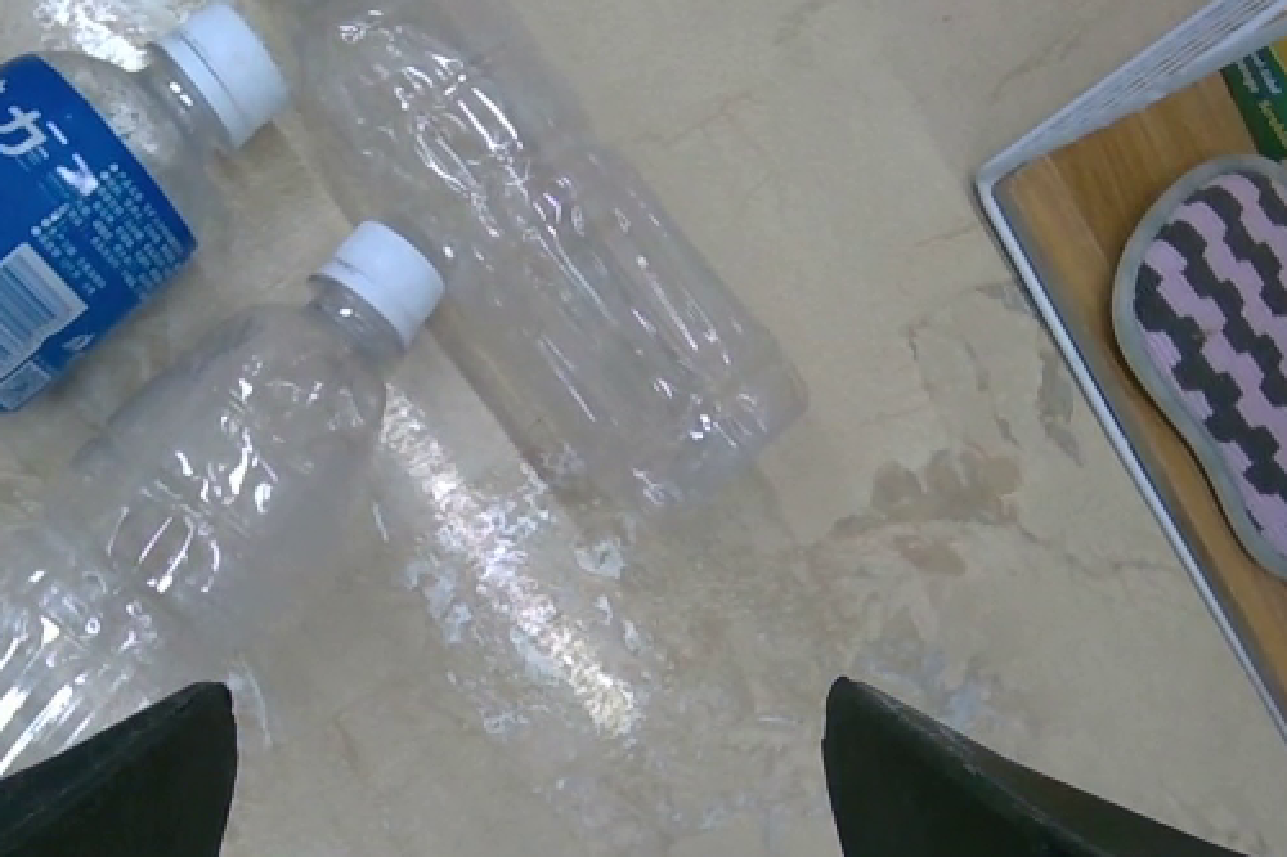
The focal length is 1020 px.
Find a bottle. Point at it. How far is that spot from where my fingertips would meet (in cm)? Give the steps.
Where the fingertips would meet: at (528, 704), depth ~ 14.9 cm
Bottle: at (189, 526), depth ~ 25.6 cm
Forward = object depth - fingertip depth = 25.6 - 14.9 = 10.7 cm
Right of the fingertips ~ -8.7 cm
Down from the fingertips ~ -3.2 cm
Distance = sqrt(forward**2 + right**2 + down**2) = sqrt(10.7**2 + (-8.7)**2 + (-3.2)**2) = 14.2 cm
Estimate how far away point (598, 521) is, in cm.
33.0
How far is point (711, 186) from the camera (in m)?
0.331
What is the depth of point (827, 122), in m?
0.337
